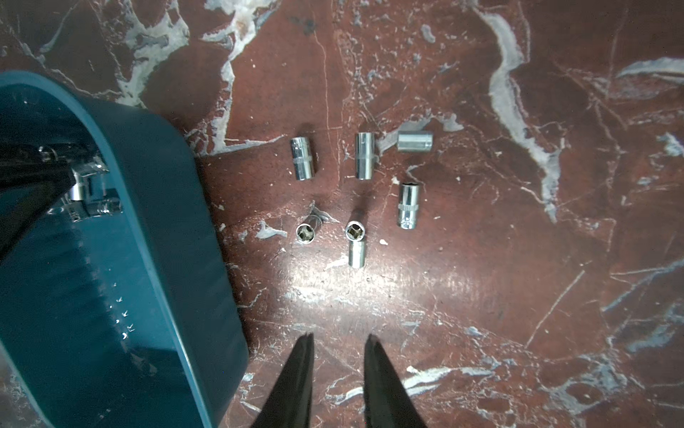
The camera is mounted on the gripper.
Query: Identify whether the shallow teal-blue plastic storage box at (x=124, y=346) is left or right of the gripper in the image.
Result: Left
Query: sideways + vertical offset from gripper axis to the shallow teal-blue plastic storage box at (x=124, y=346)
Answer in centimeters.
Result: 21.1 cm left and 13.1 cm down
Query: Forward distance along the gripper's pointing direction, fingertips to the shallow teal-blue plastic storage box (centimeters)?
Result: 9.2 cm
